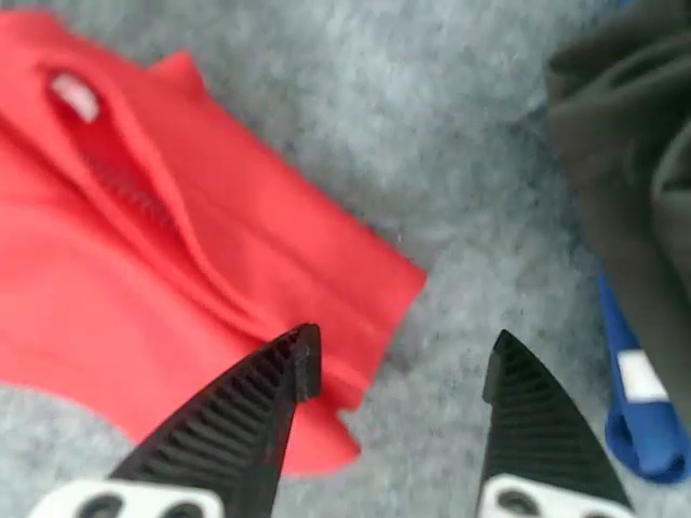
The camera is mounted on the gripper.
Q1. I need the depth offset of the spot at (595,307) relative to the blue shirt at (637,421), please.
(A) 2 cm
(B) 1 cm
A1. (A) 2 cm

Q2. I need the depth offset of the spot at (373,412) relative to the spot at (76,166), please.
(A) 5 cm
(B) 10 cm
A2. (A) 5 cm

Q3. I need the depth offset of the spot at (577,336) relative to the spot at (244,152), please. A rough figure will do.
A3. 3 cm

Q4. The spot at (398,215) is less than 10 cm from camera, true?
(A) No
(B) Yes
A4. (A) No

Q5. What's the distance to the spot at (265,255) from the camera position?
(A) 7 cm
(B) 2 cm
(C) 4 cm
(D) 14 cm
A5. (D) 14 cm

